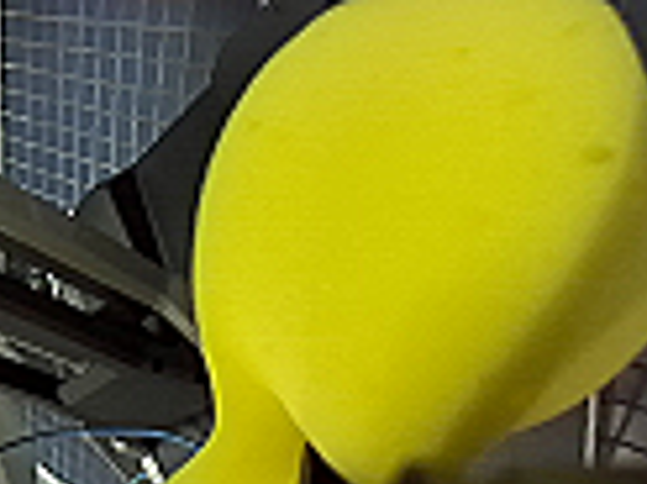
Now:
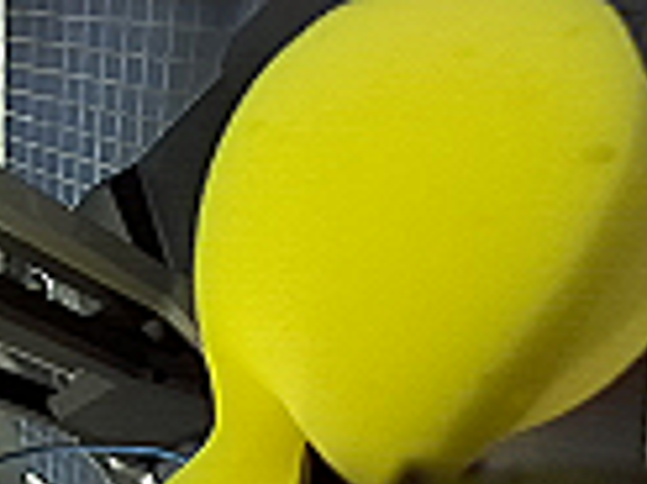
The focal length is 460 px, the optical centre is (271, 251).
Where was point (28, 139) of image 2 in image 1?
[28, 139]
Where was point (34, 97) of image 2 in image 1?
[30, 97]
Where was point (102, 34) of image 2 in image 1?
[97, 34]
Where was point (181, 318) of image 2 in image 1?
[175, 313]
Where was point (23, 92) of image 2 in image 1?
[19, 91]
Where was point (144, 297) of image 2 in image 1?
[143, 296]
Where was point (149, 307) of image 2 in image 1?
[149, 305]
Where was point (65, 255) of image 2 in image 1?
[73, 260]
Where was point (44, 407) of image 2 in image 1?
[56, 397]
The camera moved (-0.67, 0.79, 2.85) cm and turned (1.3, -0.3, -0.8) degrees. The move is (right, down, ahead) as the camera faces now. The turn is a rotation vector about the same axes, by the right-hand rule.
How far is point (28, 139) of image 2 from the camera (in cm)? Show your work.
In image 1: (28, 139)
Lens distortion: small
Corrected for the turn = (28, 139) rotated by (-1.3, 0.3, 0.8) degrees = (34, 147)
Shift in y = 147 − 139 = 8 px, too small to triangulate
Depth ≈ 100.5 cm
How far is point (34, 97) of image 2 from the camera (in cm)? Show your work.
In image 1: (30, 97)
Lens distortion: small
Corrected for the turn = (30, 97) rotated by (-1.3, 0.3, 0.8) degrees = (37, 106)
Shift in y = 106 − 97 = 9 px, too small to triangulate
Depth ≈ 97.2 cm
